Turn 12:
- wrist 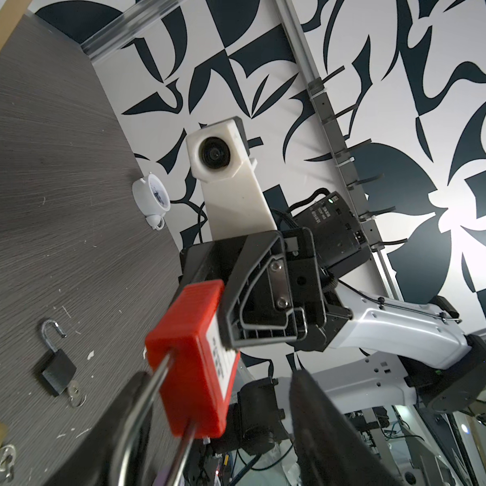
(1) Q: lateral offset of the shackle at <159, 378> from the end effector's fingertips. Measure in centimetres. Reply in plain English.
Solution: In the left-right direction, the shackle at <159, 378> is displaced from the claw by 1.7 cm to the left.
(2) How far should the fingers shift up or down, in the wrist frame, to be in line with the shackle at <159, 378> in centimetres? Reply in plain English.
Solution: Relative to where the jaws point in the wrist view, the shackle at <159, 378> is 1.6 cm up.
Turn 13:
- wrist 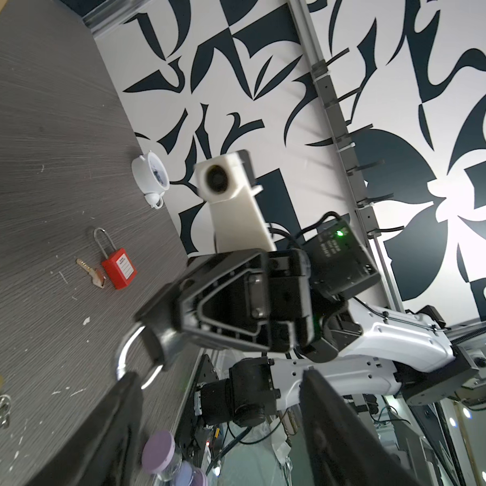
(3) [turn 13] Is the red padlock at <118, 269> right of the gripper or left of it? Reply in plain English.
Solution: The lateral correction needed for the red padlock at <118, 269> is to the left.
